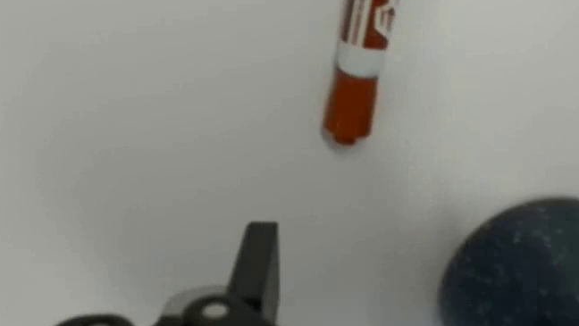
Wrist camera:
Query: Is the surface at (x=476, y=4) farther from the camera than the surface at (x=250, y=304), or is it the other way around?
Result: The surface at (x=476, y=4) is the farther one.
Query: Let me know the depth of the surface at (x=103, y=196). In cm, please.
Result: Roughly 25.7 cm.
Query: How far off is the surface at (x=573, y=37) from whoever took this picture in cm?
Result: It's 23.3 cm away.
